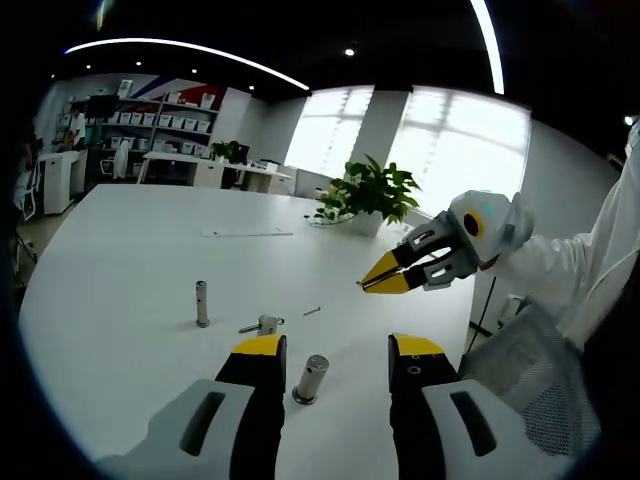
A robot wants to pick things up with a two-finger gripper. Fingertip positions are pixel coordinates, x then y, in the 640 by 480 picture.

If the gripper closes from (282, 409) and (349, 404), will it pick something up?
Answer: No

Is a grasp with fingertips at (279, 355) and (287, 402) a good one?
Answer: No

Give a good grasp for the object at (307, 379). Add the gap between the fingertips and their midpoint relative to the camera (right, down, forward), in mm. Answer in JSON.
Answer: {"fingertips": [[291, 371], [330, 388]], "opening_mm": 42, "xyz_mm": [-23, 131, 174]}

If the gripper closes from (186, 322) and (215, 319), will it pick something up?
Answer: No

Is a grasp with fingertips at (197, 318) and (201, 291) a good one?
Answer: Yes

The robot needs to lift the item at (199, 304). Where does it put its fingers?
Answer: [[193, 290], [212, 319]]

